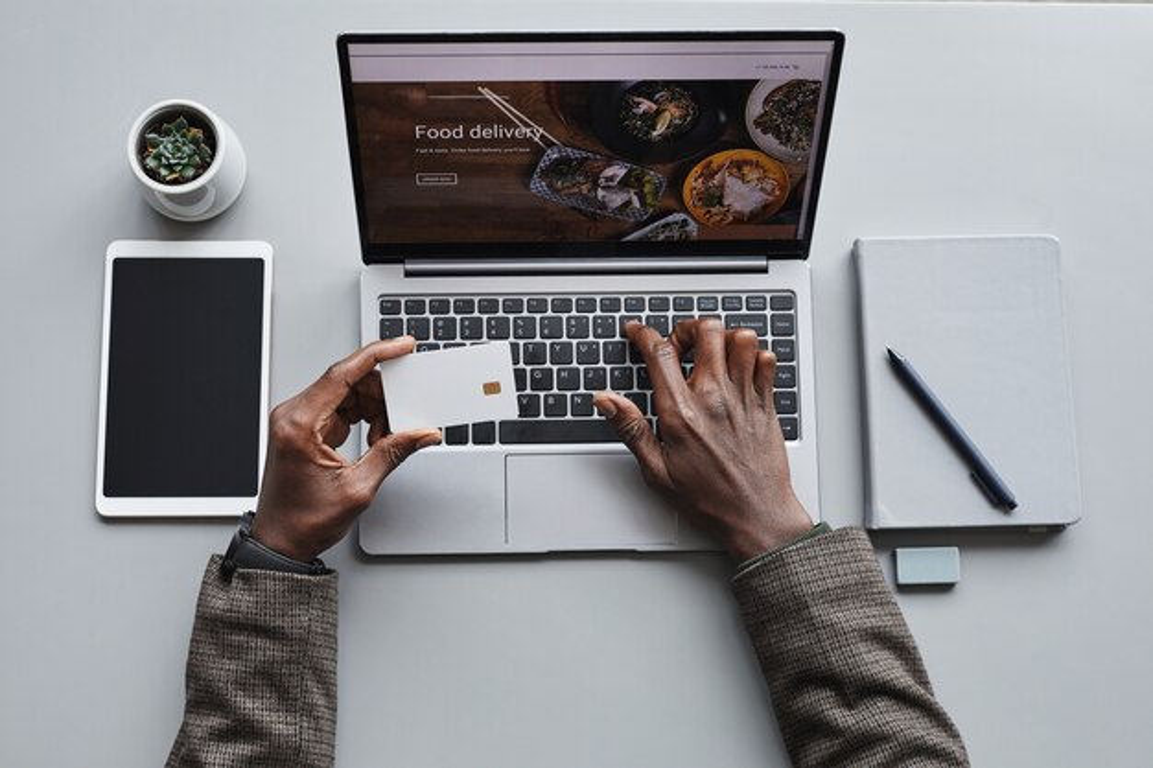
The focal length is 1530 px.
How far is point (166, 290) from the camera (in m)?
1.074
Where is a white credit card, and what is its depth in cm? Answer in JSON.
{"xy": [450, 387], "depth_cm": 101.4}
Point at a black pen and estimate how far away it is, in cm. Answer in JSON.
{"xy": [955, 433], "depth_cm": 105.1}
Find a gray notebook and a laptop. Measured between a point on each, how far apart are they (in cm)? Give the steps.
Gray notebook: pixel (971, 372), depth ≈ 106.4 cm
Laptop: pixel (581, 253), depth ≈ 106.7 cm
Offset across the image ≈ 28.4 cm
Depth offset = 106.7 - 106.4 = 0.3 cm
Total distance = sqrt(offset across the image^2 + depth offset^2) = sqrt(28.4^2 + 0.3^2) = 28.4 cm
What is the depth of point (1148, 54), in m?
1.127
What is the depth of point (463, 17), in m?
1.106
